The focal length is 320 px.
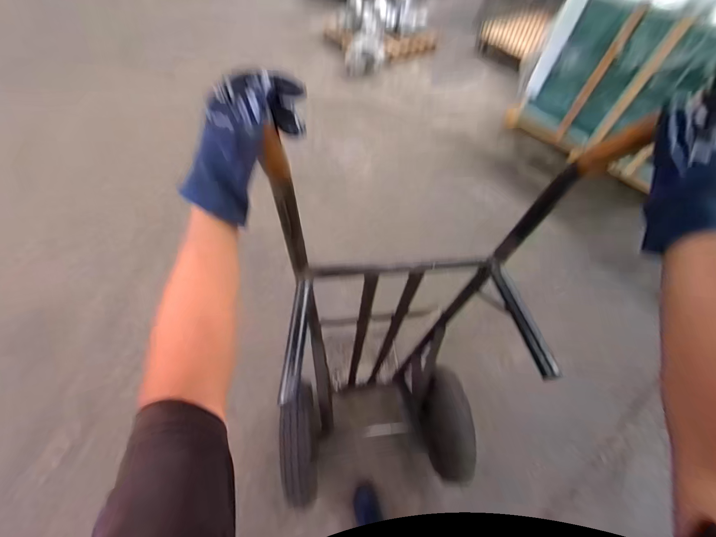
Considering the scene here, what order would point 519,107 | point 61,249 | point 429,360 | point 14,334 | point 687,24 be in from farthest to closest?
point 519,107
point 61,249
point 687,24
point 14,334
point 429,360

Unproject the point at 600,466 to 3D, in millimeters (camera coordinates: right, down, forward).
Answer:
(894, 729, 1175)

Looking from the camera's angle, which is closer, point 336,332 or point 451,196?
point 336,332

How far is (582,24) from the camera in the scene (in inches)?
72.51

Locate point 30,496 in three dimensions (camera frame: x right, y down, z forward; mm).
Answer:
(-1232, 858, 1199)

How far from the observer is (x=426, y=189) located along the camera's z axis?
7.526 feet

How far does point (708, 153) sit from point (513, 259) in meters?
1.863

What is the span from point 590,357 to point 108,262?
2554 millimetres

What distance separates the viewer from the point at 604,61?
1817 mm

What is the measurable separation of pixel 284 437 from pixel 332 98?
2442 millimetres

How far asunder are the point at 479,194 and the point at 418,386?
1417 mm

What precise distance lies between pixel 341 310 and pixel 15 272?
1.762 meters

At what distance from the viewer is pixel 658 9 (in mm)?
1688

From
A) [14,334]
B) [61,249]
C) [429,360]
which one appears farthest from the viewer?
[61,249]

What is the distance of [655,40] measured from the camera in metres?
1.719

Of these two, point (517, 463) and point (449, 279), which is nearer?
point (517, 463)

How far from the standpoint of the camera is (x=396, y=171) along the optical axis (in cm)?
240.2

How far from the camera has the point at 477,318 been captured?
4.835 feet

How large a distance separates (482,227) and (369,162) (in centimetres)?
86.2

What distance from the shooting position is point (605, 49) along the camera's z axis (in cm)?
181.0

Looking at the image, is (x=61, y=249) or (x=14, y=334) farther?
(x=61, y=249)

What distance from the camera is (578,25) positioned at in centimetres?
185.3

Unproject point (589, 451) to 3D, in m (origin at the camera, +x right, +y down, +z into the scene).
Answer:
(0.879, 0.693, 1.207)
